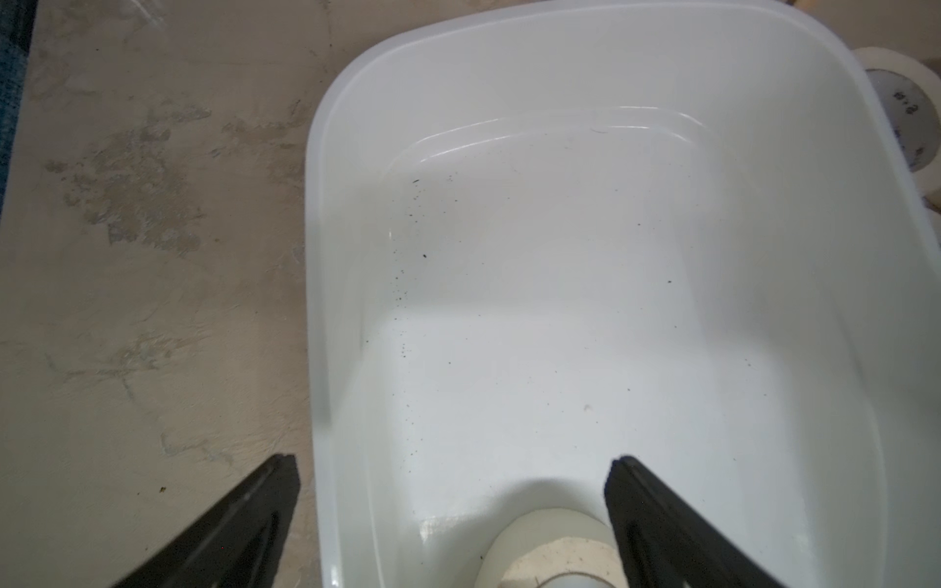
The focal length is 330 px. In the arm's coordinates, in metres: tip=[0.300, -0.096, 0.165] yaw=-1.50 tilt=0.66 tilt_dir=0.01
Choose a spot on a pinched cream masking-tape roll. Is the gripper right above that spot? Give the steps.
Pinched cream masking-tape roll: at (554, 544)
Going straight down, the gripper lands at: (448, 401)
Offset right in the picture ≈ 0.062 m
Offset up in the picture ≈ -0.074 m
Picture right, in the arm's axes = (cos(yaw), sin(yaw)) = (cos(-1.50), sin(-1.50)) = (0.071, -0.997)
Picture up, in the arm's axes = (-sin(yaw), cos(yaw)) = (0.997, 0.071)
Move = offset right × picture right + offset up × picture up = 0.062 × (0.071, -0.997) + (-0.074) × (0.997, 0.071) = (-0.069, -0.067) m
New position = tip + move = (0.300, -0.096) + (-0.069, -0.067) = (0.231, -0.163) m
Length of the move = √((-0.069)² + (-0.067)²) = 0.096 m
Lined up (within 0.02 m)? 0.096 ≥ 0.02, so no
